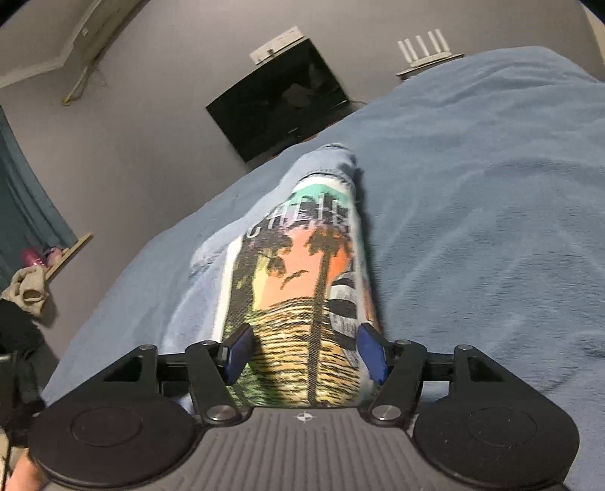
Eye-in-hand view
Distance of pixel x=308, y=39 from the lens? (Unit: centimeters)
It's 124.2 cm away.
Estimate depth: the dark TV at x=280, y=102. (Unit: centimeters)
Close to 149.6 cm.
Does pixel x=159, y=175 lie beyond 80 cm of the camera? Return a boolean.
true
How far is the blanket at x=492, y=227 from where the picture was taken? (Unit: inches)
Around 7.1 in.
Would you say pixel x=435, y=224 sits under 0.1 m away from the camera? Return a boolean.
false
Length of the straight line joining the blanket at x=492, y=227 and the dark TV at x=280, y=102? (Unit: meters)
Roughly 1.655 m in a straight line.
